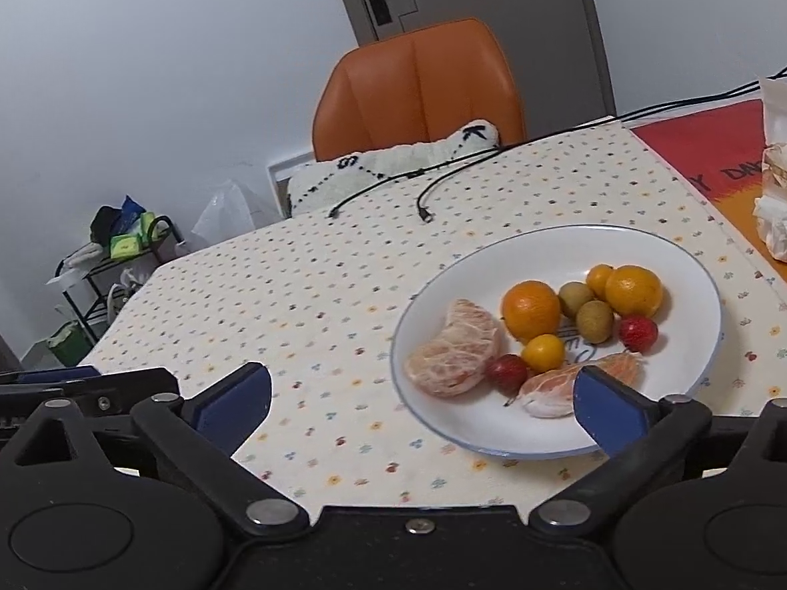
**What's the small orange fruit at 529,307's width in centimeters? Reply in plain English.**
About 3.8 cm, judging by the image.

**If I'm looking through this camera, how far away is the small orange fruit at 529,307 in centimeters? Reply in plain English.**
I'd estimate 30.4 cm.

